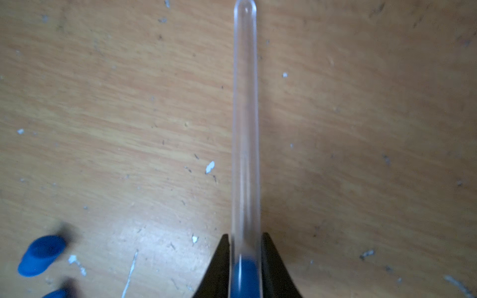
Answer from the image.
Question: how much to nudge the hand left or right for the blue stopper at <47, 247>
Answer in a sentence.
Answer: Seen from the wrist camera, the blue stopper at <47, 247> is offset from the fingertips by 12.3 centimeters to the left.

